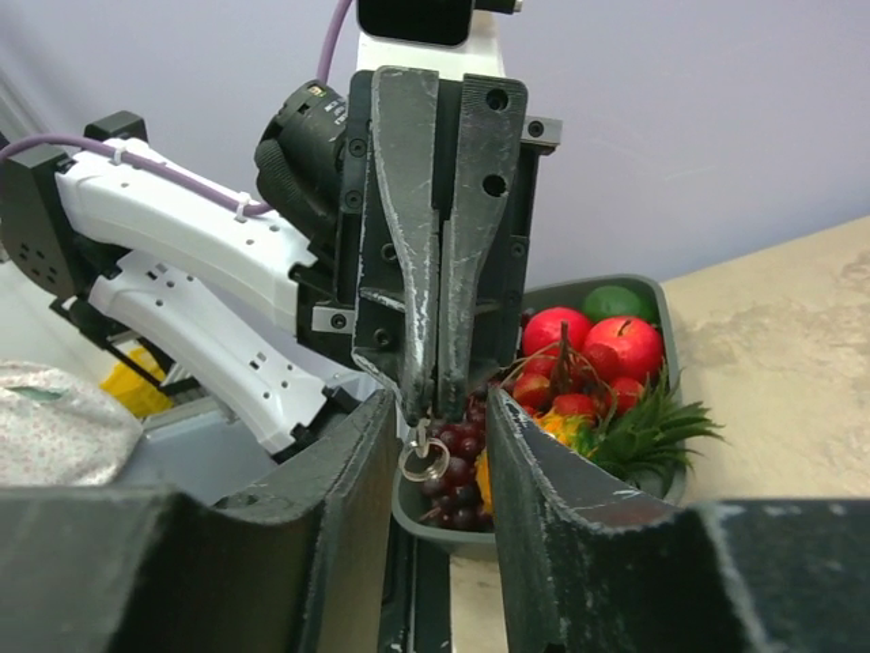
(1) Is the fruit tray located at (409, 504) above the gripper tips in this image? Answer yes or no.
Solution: No.
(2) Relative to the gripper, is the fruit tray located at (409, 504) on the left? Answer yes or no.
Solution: yes
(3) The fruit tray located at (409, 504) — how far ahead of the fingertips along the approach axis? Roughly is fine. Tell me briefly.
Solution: About 111 millimetres along the axis.
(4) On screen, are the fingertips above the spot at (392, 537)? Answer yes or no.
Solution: Yes.
